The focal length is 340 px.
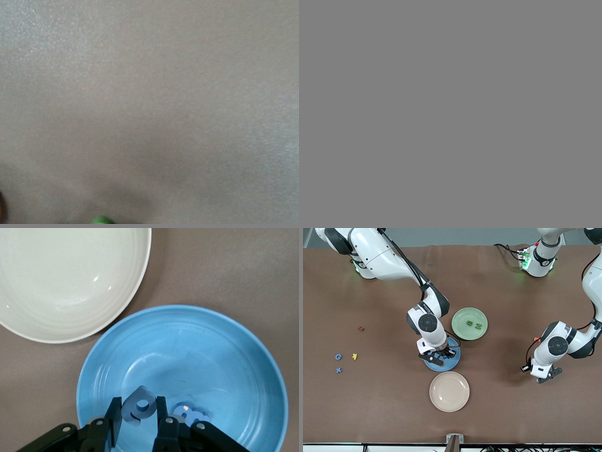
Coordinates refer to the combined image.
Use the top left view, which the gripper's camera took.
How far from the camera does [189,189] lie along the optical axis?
15.3 centimetres

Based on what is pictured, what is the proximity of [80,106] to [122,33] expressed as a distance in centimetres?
3.6

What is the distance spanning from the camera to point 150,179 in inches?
5.99

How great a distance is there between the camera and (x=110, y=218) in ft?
0.500

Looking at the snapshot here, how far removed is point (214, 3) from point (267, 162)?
7.3 centimetres

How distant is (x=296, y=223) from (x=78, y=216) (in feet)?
0.323

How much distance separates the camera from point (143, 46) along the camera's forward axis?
5.82 inches

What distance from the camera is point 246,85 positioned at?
0.496ft

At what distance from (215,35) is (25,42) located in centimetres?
8.1

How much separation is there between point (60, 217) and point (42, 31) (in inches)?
3.28

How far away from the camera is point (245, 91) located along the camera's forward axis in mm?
151

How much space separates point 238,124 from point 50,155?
0.084m

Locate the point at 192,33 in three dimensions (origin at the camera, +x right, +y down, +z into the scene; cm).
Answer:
(1.8, -3.3, 14.9)

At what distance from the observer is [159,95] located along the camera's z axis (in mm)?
150

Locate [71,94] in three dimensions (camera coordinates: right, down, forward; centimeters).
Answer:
(-3.4, -0.8, 14.8)

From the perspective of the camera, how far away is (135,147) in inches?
5.93

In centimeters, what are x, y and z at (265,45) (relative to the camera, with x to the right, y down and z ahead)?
(4.8, -2.8, 15.0)

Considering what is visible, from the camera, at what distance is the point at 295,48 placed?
0.495 feet
